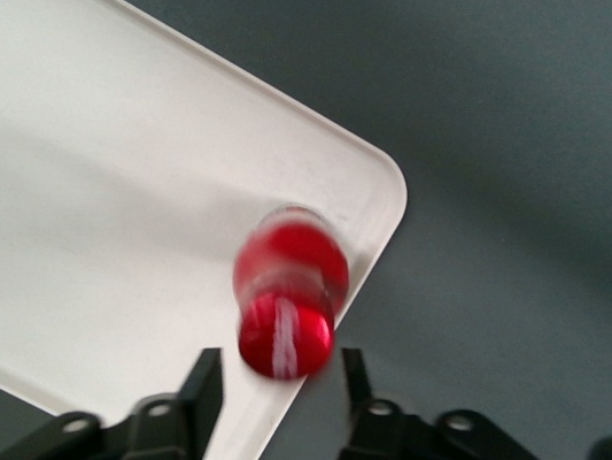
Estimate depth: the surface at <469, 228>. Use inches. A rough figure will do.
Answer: Approximately 12 inches.
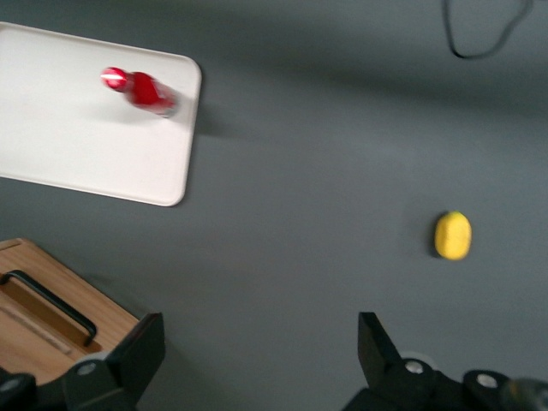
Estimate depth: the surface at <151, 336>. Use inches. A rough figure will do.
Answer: Approximately 5 inches.
